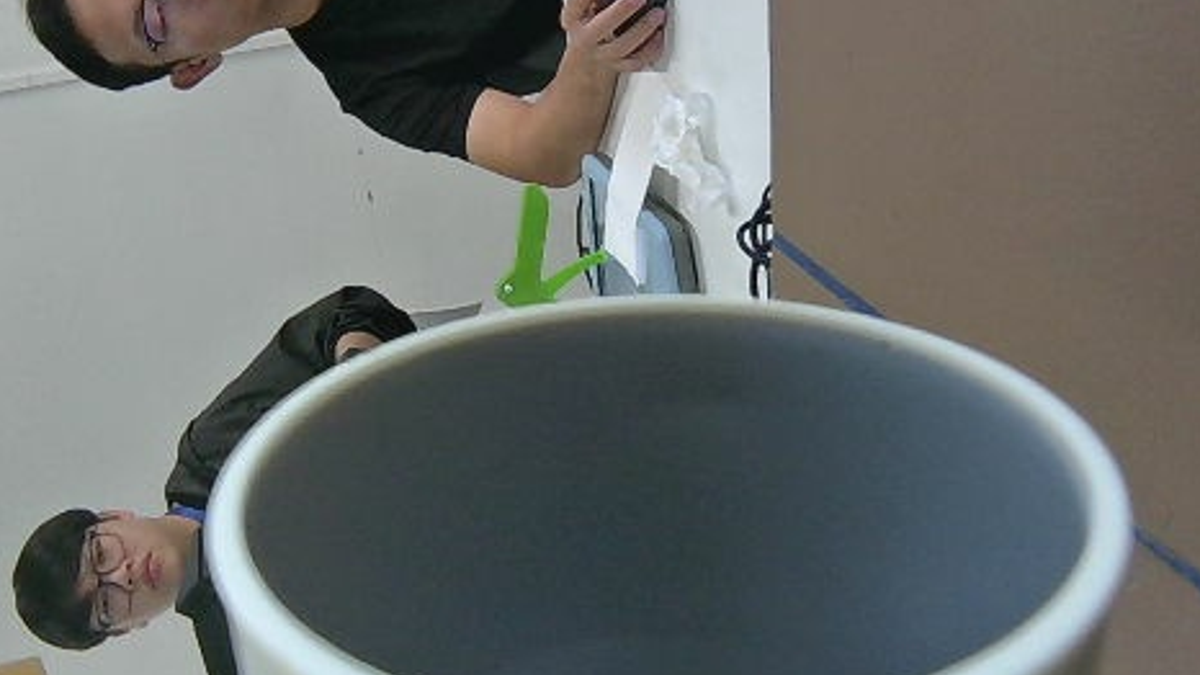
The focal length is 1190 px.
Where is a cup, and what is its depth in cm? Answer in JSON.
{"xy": [663, 617], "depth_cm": 15.9}
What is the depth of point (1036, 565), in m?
0.128
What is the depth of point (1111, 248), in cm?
40.8
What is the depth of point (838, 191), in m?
0.583
